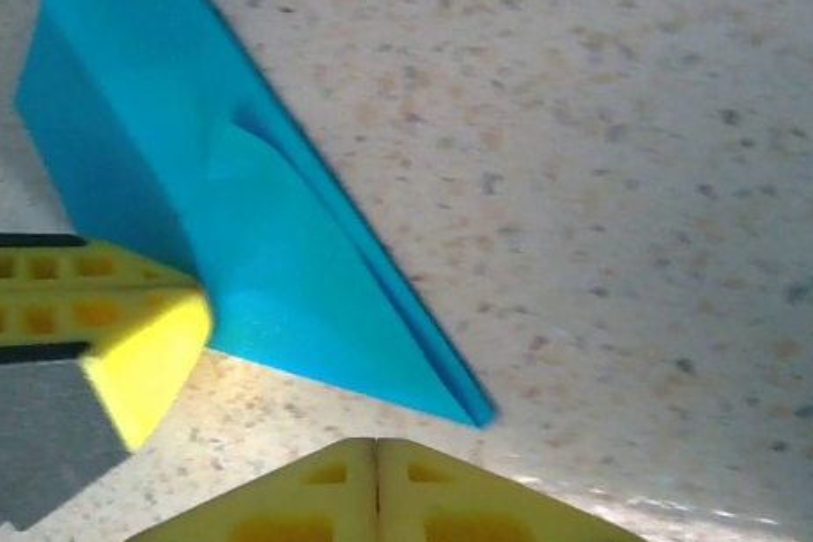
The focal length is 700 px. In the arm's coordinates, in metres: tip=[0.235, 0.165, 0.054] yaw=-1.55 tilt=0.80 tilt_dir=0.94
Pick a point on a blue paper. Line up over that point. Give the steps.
Blue paper: pixel (179, 162)
Spot straight below the gripper: (538, 399)
Offset right in the picture ~ -0.107 m
Offset up in the picture ~ 0.050 m
Picture right, in the arm's axes = (cos(yaw), sin(yaw)) = (cos(-1.55), sin(-1.55)) = (0.021, -1.000)
Picture up, in the arm's axes = (-sin(yaw), cos(yaw)) = (1.000, 0.021)
Move = offset right * picture right + offset up * picture up = -0.107 * (0.021, -1.000) + 0.050 * (1.000, 0.021) = (0.048, 0.108) m
Target = tip + move = (0.235, 0.165) + (0.048, 0.108) = (0.283, 0.273) m
Distance to move = sqrt(0.048**2 + 0.108**2) = 0.118 m
Lined up before the move (within 0.02 m)? 0.118 >= 0.02, so no
